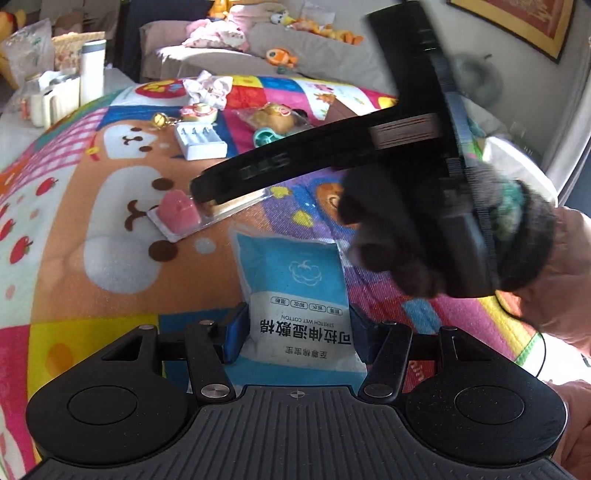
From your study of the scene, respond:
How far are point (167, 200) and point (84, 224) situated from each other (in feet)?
0.249

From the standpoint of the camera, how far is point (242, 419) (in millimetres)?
51

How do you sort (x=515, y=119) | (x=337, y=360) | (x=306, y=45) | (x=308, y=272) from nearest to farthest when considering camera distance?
(x=337, y=360), (x=308, y=272), (x=515, y=119), (x=306, y=45)

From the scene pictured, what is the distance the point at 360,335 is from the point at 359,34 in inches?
72.57

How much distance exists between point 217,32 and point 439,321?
2.167 metres

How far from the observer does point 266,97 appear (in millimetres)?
497

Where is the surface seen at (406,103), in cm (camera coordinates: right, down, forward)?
(4.8, -6.1, 10.2)

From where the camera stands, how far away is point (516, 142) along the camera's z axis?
0.878 meters

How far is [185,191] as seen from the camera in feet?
0.784

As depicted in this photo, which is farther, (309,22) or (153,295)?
(309,22)

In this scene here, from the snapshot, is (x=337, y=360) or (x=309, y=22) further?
(x=309, y=22)

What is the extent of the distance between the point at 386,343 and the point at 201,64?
61.79 inches

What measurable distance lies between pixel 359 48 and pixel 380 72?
206 millimetres

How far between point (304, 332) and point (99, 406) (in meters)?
0.091

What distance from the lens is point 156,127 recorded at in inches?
12.41

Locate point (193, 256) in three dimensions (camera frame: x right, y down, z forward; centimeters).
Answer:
(-7.4, 0.9, 19.1)

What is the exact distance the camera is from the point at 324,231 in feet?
0.842

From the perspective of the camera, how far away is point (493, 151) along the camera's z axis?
0.527m

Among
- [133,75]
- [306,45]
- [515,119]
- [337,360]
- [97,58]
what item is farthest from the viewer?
[133,75]

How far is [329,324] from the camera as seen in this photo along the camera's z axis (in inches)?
4.89

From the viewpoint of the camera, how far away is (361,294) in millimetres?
213

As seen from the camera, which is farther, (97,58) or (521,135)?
(521,135)

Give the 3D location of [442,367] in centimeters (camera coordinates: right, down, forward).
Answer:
(4.3, 3.6, 6.7)
